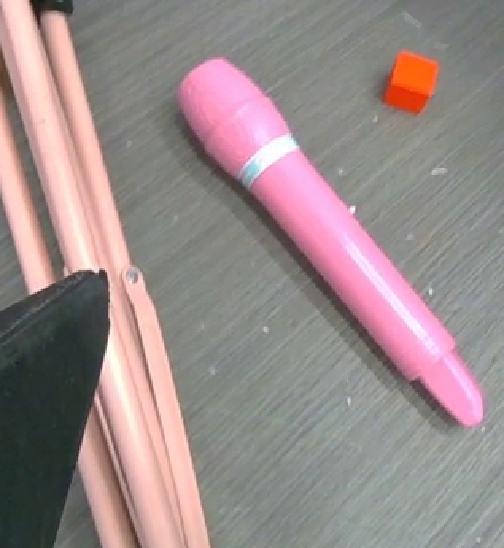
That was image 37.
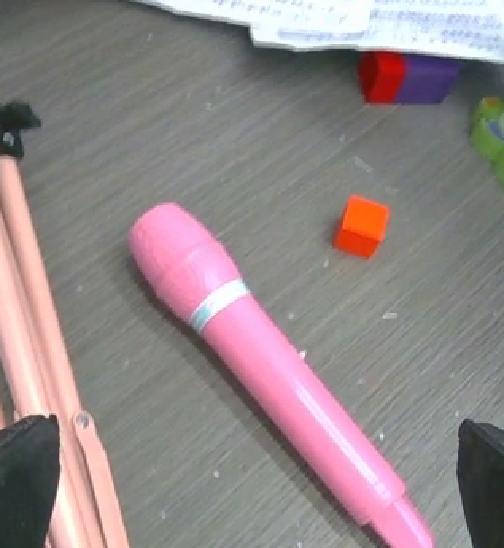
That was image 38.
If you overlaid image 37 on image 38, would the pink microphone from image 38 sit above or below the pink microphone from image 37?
Below.
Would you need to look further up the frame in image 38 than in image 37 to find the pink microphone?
No.
